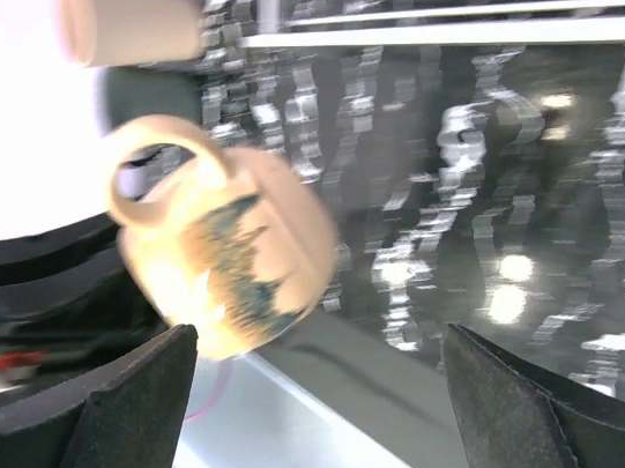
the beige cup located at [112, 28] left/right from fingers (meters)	0.19 left
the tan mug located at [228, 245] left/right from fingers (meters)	0.04 left
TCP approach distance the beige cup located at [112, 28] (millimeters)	359
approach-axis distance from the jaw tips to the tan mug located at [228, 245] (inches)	2
